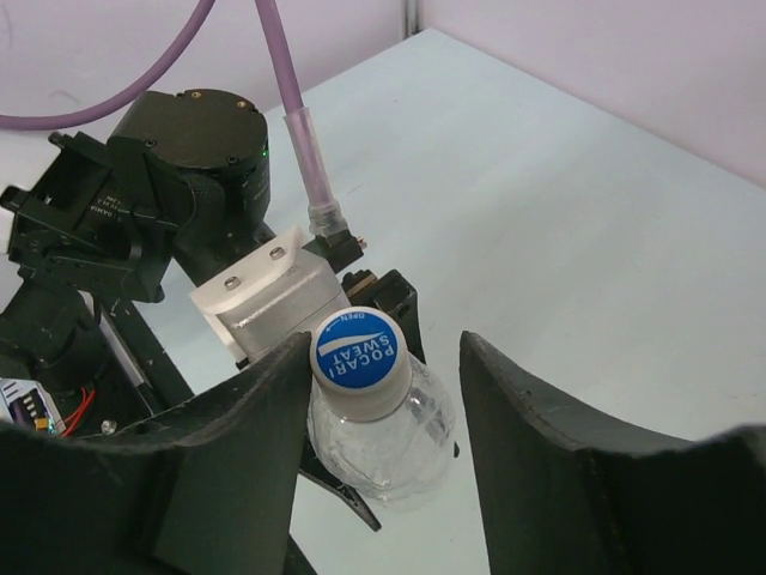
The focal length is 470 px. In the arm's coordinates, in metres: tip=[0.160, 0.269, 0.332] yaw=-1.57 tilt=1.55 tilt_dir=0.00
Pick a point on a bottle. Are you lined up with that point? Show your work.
Bottle: at (381, 412)
Where the gripper would land if lowered straight down: (379, 336)
Error right in the picture ≈ 0.000 m
Error up in the picture ≈ -0.022 m
Picture right, in the arm's axes = (cos(yaw), sin(yaw)) = (cos(-1.57), sin(-1.57)) = (0.001, -1.000)
Picture up, in the arm's axes = (-sin(yaw), cos(yaw)) = (1.000, 0.001)
Move = error right × picture right + error up × picture up = 0.000 × (0.001, -1.000) + (-0.022) × (1.000, 0.001) = (-0.022, 0.000) m
Target = tip + move = (0.160, 0.269) + (-0.022, 0.000) = (0.138, 0.269) m
Distance to move = √((-0.022)² + 0.000²) = 0.022 m
Lined up (within 0.02 m)? 0.022 ≥ 0.02, so no
